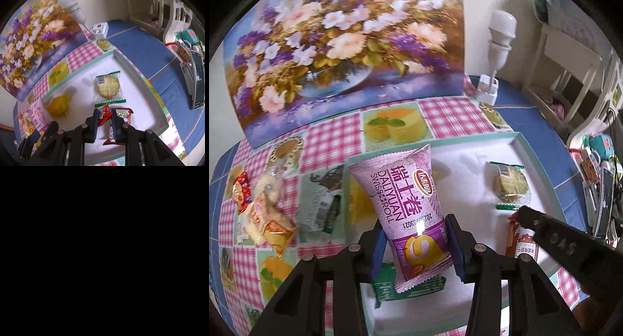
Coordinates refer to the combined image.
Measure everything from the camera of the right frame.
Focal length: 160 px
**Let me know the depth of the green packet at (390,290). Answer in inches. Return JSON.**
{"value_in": 5}

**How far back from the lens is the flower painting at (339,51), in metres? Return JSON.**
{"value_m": 0.20}

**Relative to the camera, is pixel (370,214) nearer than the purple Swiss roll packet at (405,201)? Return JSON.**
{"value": false}

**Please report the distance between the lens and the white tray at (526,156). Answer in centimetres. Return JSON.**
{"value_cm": 23}

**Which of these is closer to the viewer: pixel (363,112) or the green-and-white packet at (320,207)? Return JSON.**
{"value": "green-and-white packet at (320,207)"}

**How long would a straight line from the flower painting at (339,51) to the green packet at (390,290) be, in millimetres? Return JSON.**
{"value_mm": 382}

